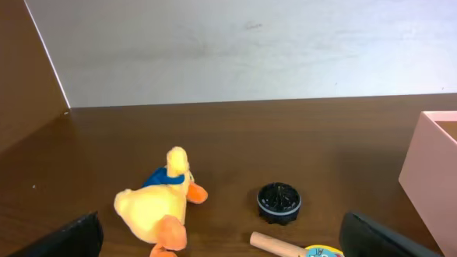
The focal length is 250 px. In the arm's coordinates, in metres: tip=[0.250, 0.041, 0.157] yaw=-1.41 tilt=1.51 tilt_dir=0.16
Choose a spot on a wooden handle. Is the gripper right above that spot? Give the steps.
Wooden handle: pixel (264, 241)
Going straight down, the gripper lands: below the picture
Gap right in the picture ≈ 0.030 m
Gap up in the picture ≈ 0.112 m
Picture right, in the arm's axes = (cos(yaw), sin(yaw)) = (cos(-1.41), sin(-1.41)) = (0.160, -0.987)
Picture up, in the arm's axes = (-sin(yaw), cos(yaw)) = (0.987, 0.160)
Move = gap right × picture right + gap up × picture up = 0.030 × (0.160, -0.987) + 0.112 × (0.987, 0.160) = (0.115, -0.012) m
New position = tip + move = (0.250, 0.041) + (0.115, -0.012) = (0.365, 0.029) m
Distance to move = √(0.115² + (-0.012)²) = 0.116 m
Lined up (within 0.02 m)? 0.116 ≥ 0.02, so no
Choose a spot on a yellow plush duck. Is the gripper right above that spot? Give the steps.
Yellow plush duck: pixel (149, 206)
Going straight down, the gripper lands: below the picture
Gap right in the picture ≈ -0.088 m
Gap up in the picture ≈ 0.129 m
Picture right, in the arm's axes = (cos(yaw), sin(yaw)) = (cos(-1.41), sin(-1.41)) = (0.160, -0.987)
Picture up, in the arm's axes = (-sin(yaw), cos(yaw)) = (0.987, 0.160)
Move = gap right × picture right + gap up × picture up = -0.088 × (0.160, -0.987) + 0.129 × (0.987, 0.160) = (0.113, 0.107) m
New position = tip + move = (0.250, 0.041) + (0.113, 0.107) = (0.363, 0.148) m
Distance to move = √(0.113² + 0.107²) = 0.156 m
Lined up (within 0.02 m)? 0.156 ≥ 0.02, so no
